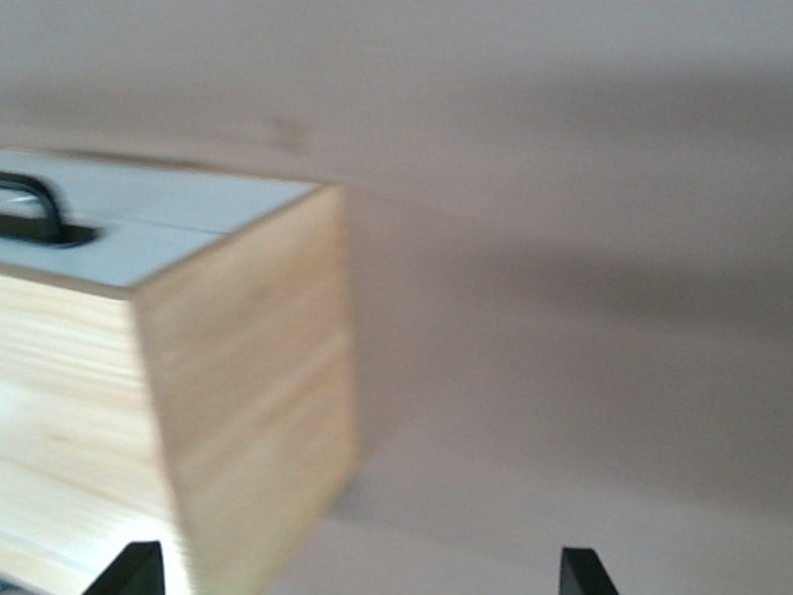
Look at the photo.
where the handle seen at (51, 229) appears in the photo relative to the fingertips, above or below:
above
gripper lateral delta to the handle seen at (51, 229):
184 mm left
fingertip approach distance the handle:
213 mm
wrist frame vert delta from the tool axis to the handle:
82 mm up
